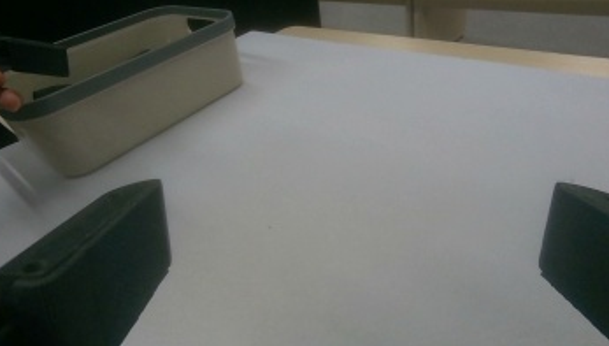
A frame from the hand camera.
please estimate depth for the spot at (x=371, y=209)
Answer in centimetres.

28.8

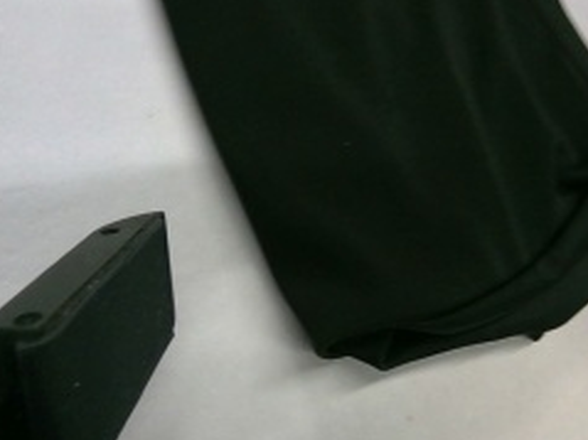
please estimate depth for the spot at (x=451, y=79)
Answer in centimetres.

16.0

